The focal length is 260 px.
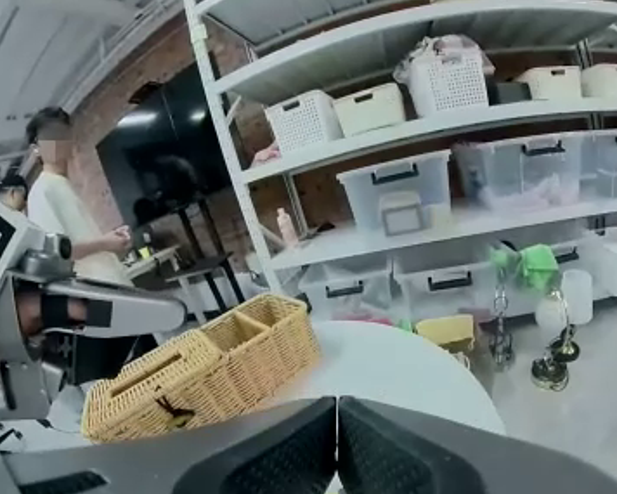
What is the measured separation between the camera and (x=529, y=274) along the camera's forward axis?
0.806 metres

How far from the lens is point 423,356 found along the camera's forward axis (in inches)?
12.14

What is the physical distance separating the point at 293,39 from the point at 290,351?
6.021 ft

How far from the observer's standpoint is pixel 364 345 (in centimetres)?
37.0

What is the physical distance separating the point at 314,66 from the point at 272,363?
4.113 ft

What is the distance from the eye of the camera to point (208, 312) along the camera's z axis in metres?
2.382

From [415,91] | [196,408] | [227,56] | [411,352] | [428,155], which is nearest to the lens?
[196,408]

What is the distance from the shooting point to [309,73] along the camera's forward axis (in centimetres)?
118.4

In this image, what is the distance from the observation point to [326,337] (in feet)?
1.376

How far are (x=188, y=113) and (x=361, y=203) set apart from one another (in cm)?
107.1

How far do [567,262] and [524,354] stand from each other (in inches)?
17.71

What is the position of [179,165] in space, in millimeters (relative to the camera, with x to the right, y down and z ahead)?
(-754, -480, 1463)

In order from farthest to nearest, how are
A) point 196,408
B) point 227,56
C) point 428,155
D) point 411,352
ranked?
1. point 227,56
2. point 428,155
3. point 411,352
4. point 196,408

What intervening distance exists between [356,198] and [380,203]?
0.317 ft

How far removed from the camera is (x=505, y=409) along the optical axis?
692 mm

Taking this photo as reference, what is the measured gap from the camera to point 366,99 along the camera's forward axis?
897 mm

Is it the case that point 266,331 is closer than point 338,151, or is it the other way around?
point 266,331

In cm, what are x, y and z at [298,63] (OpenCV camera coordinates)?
(-5.5, -78.1, 101.5)

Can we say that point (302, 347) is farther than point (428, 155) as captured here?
No

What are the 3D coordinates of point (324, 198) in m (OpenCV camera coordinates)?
(0.105, -0.320, 1.714)

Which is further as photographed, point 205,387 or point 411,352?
point 411,352

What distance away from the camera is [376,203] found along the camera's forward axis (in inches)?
38.92

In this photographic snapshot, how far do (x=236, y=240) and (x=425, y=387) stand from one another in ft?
6.422
